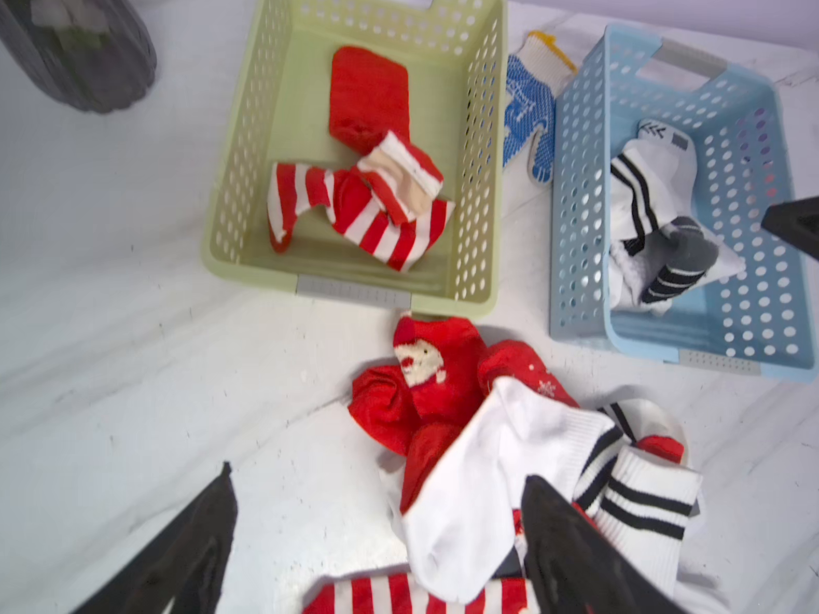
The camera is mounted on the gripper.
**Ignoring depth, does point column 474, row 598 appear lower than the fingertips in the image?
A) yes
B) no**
A)

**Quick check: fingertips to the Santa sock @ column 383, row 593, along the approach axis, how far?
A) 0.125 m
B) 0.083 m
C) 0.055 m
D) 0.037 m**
B)

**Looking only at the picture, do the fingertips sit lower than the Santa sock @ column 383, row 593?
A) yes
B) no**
B)

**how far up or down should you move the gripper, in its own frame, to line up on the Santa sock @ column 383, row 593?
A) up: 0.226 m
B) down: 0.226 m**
B)

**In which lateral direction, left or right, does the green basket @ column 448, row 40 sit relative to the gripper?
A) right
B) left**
A)

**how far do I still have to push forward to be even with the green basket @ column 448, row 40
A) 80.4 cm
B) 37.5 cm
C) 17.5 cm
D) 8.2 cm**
B)

